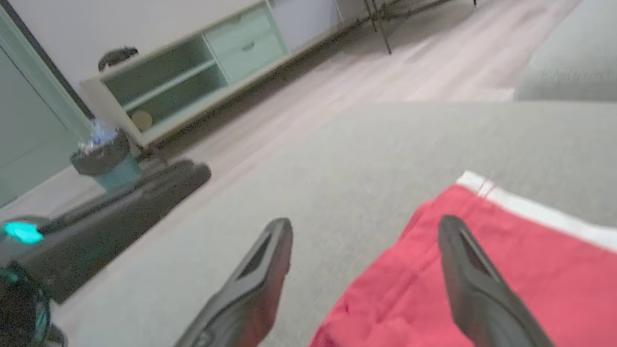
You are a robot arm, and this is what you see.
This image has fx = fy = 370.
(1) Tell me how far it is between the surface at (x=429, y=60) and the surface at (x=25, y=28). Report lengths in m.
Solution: About 2.01m
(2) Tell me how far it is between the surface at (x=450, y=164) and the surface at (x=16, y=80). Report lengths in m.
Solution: About 2.83m
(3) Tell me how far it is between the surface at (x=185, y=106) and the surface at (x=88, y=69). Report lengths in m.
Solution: About 0.53m
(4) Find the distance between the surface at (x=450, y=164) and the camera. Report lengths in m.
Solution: About 0.32m
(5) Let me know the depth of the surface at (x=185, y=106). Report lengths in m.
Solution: About 2.24m
